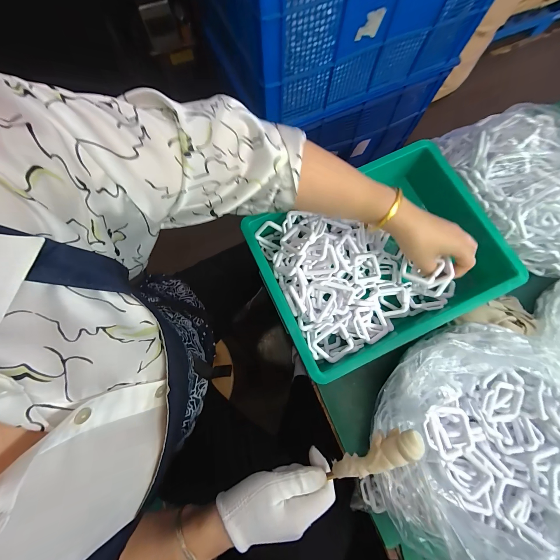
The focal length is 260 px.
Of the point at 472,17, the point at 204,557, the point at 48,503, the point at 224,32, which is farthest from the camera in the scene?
the point at 224,32

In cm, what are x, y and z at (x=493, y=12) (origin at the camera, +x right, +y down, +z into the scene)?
(96.7, -121.4, 117.0)

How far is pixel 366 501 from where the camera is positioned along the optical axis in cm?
36.7

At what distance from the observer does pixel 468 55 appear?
1353 mm

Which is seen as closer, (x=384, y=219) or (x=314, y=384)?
(x=384, y=219)

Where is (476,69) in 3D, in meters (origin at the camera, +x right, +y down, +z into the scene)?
(1.239, -1.330, 1.627)

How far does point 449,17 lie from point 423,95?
0.284m

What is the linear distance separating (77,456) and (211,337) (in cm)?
37.7

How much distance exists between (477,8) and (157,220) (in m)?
1.179

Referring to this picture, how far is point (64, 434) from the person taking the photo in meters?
0.179

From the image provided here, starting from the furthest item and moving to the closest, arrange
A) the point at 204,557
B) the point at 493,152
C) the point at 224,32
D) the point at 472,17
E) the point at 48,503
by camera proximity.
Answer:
1. the point at 224,32
2. the point at 472,17
3. the point at 493,152
4. the point at 204,557
5. the point at 48,503

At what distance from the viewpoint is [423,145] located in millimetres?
419

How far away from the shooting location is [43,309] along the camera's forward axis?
0.572 ft

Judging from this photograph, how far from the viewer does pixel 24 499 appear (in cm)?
16.1

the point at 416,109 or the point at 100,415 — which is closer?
the point at 100,415

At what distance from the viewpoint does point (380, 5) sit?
26.14 inches

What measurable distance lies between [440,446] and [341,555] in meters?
0.716

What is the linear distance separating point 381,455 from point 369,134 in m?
1.219

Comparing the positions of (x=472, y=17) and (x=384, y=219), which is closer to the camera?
(x=384, y=219)

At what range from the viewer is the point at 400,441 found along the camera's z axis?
24.2 cm

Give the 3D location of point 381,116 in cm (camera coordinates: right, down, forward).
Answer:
(41.6, -66.7, 105.3)

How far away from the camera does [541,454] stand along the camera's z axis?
0.307m

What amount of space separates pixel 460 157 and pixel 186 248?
60.1 cm
